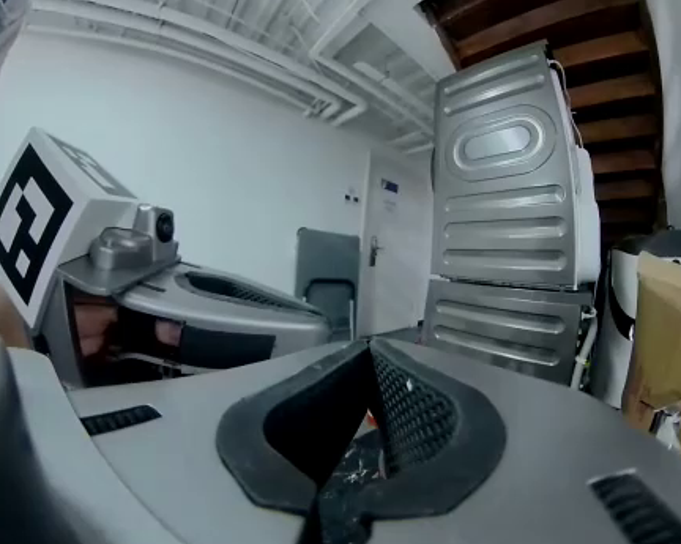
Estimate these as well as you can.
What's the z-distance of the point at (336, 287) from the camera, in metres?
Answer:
2.072 m.
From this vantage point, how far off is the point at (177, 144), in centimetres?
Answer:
138.6 cm.
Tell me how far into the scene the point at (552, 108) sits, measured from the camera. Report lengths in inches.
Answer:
16.8 in.
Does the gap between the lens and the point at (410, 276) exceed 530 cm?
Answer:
No.
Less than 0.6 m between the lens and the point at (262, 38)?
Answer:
No.
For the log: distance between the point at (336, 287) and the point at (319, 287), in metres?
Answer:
0.171 m.
